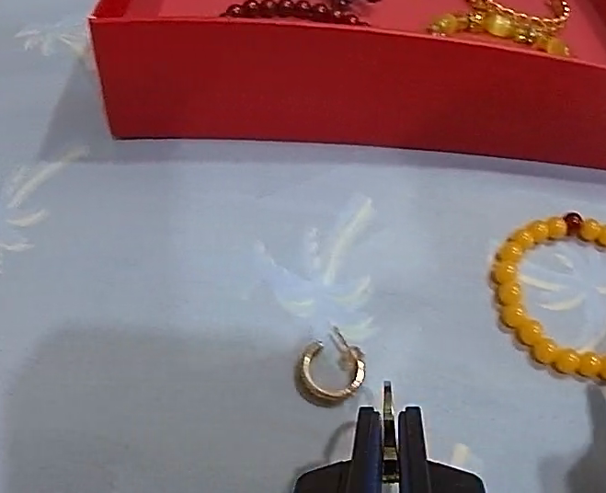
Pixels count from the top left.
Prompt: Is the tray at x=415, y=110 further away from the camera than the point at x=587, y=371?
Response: yes

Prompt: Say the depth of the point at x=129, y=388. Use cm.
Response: roughly 14.3 centimetres

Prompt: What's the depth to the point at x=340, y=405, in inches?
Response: roughly 5.7 inches

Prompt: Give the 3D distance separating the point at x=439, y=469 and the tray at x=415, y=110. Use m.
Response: roughly 0.119 metres

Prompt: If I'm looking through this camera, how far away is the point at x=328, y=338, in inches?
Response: roughly 6.2 inches

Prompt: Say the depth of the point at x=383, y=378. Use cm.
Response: roughly 15.1 centimetres

